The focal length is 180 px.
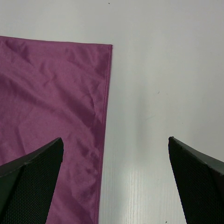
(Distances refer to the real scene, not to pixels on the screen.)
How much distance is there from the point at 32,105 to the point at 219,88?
0.357 meters

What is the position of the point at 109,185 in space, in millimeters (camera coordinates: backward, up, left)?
(-318, -128, 4)

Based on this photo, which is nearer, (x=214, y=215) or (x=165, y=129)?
(x=214, y=215)

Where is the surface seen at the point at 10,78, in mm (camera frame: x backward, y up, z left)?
(-351, 64, 194)

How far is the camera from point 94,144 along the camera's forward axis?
1.083ft

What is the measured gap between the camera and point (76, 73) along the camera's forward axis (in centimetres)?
35.2

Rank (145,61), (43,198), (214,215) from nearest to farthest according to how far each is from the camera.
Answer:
(214,215), (43,198), (145,61)

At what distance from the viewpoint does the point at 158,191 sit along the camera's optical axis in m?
0.315

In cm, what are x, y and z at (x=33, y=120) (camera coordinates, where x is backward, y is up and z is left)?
(-33.8, -1.5, 14.4)

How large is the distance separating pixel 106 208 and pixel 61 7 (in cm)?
39.8

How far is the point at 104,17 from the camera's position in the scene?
1.218 ft

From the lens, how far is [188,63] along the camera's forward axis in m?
0.353

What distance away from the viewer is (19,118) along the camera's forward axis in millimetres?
339

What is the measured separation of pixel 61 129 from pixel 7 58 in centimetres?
17.6

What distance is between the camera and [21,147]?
331 mm

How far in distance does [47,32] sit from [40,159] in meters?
0.336

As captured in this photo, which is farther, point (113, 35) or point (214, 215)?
point (113, 35)

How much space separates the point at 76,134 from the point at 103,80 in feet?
0.369

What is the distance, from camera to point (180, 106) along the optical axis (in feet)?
1.113

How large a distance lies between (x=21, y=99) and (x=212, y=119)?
0.358 meters

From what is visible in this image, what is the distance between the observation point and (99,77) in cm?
35.0

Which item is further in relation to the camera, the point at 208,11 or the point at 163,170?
the point at 208,11

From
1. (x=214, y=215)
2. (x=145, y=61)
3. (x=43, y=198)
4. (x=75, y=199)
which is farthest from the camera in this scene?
(x=145, y=61)
